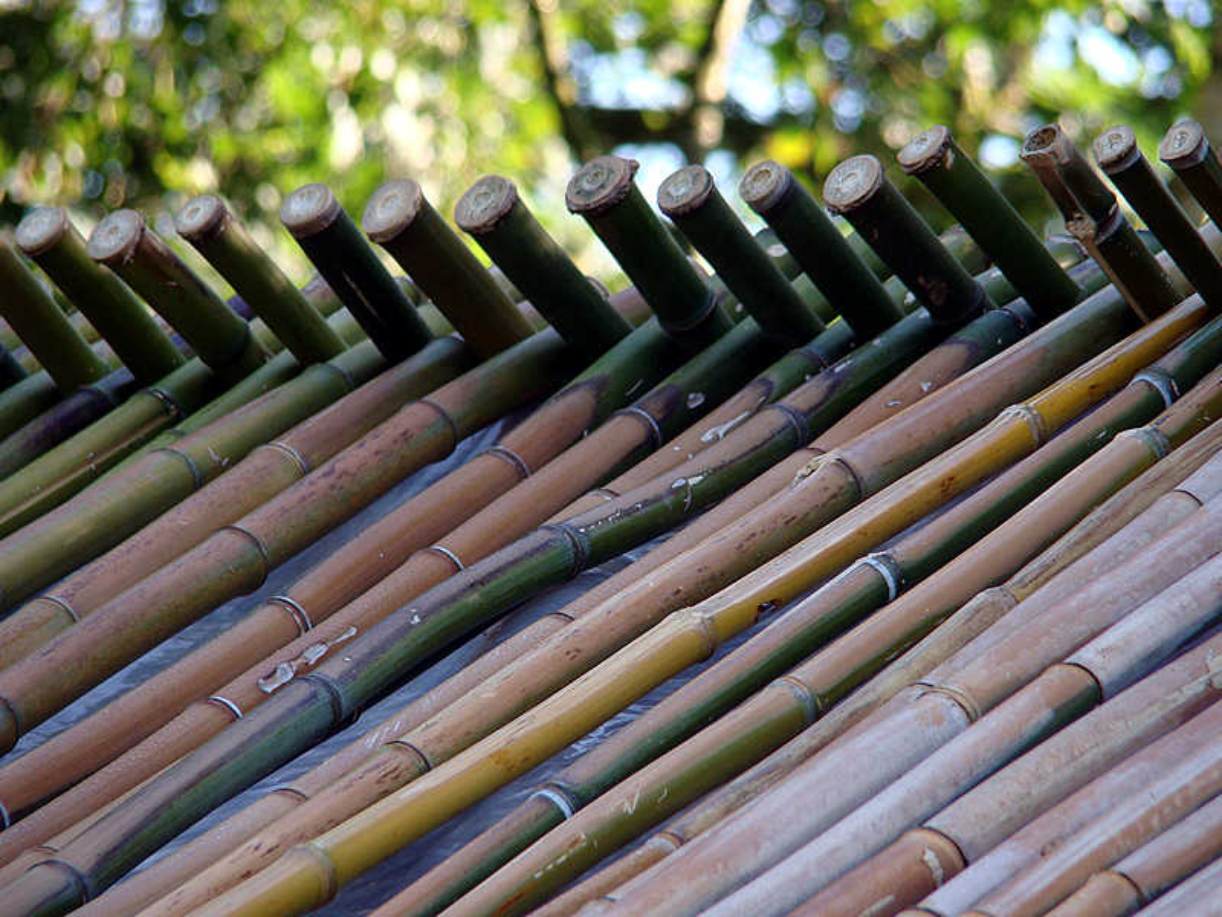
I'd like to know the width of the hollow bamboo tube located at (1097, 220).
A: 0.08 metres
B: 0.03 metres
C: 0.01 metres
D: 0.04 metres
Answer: D
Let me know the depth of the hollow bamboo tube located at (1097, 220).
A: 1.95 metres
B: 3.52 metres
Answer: A
